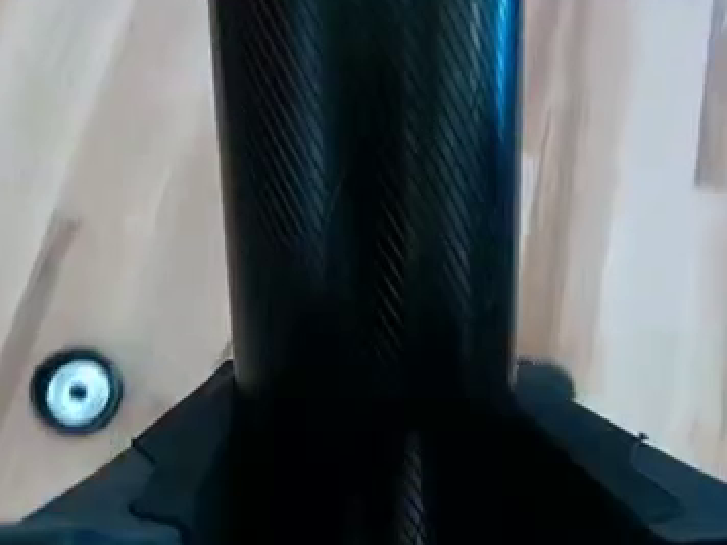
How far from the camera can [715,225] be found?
361mm

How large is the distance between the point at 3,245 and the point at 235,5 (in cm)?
24.7

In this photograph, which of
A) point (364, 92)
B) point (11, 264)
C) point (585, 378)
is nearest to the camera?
point (364, 92)

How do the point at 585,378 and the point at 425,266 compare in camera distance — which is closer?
the point at 425,266

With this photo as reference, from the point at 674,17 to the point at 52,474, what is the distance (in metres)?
0.396

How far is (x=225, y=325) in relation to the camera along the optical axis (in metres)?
0.291

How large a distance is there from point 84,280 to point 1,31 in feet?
0.397

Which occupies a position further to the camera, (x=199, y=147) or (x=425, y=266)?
(x=199, y=147)

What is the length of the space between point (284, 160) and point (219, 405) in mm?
34

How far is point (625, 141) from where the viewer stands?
35.9cm

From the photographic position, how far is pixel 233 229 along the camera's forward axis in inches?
2.97

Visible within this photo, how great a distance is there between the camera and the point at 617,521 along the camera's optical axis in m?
0.063

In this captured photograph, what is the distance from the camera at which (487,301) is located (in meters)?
0.075

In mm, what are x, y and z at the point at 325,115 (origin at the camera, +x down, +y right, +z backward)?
(-16, -4, -66)

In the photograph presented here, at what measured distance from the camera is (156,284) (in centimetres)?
28.5

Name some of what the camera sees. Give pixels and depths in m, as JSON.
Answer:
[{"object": "flashlight", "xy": [366, 174], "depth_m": 0.067}]

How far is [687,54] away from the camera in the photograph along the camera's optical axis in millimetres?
381

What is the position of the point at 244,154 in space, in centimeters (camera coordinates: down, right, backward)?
(-1.3, -1.3, -7.2)
